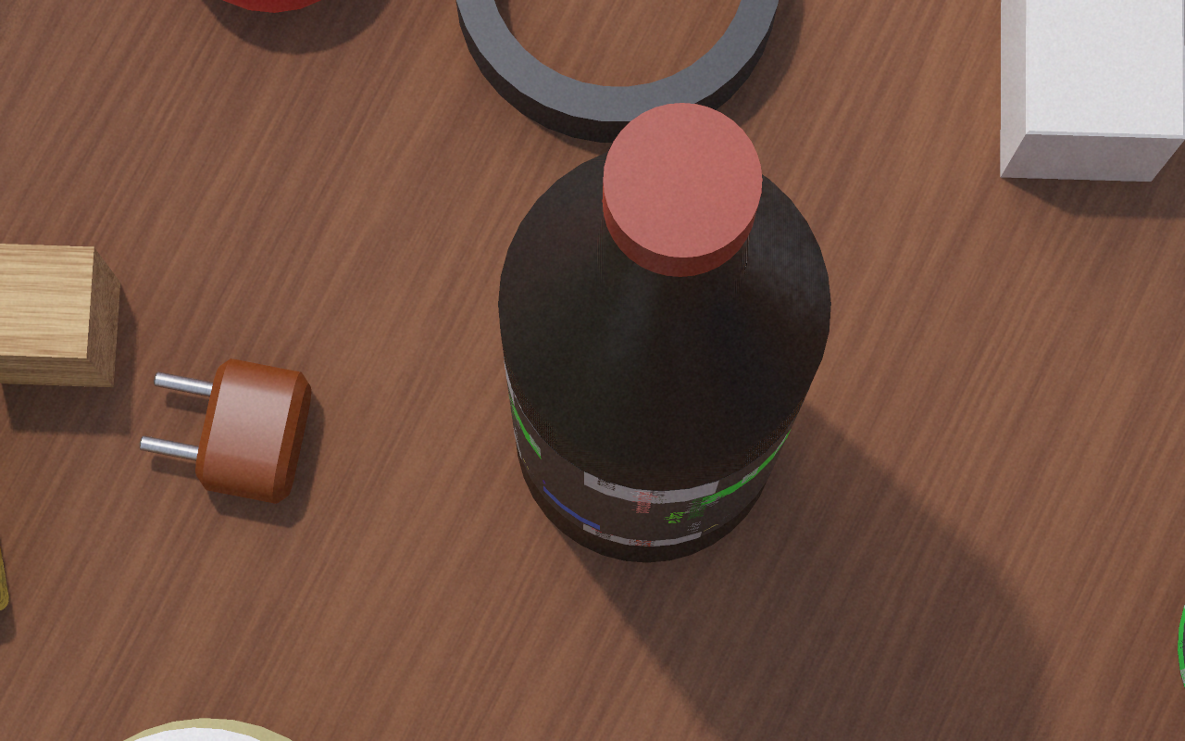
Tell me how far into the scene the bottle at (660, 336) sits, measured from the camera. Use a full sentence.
As far as I can tell, the bottle at (660, 336) is 0.601 m from the camera.
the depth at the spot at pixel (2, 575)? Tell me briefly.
The spot at pixel (2, 575) sits 0.819 m from the camera.
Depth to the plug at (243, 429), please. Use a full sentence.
Looking through the camera, the plug at (243, 429) is about 0.808 m away.
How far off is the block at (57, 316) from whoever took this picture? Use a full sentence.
The camera sees the block at (57, 316) at a depth of 0.792 m.
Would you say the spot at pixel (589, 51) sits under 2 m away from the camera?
yes
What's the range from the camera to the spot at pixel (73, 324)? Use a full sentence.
The distance between the lens and the spot at pixel (73, 324) is 0.792 m.
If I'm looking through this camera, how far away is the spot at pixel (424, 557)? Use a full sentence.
As far as I can tell, the spot at pixel (424, 557) is 0.828 m from the camera.
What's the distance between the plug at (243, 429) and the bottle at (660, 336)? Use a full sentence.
A string stretched from the plug at (243, 429) to the bottle at (660, 336) would measure 0.237 m.
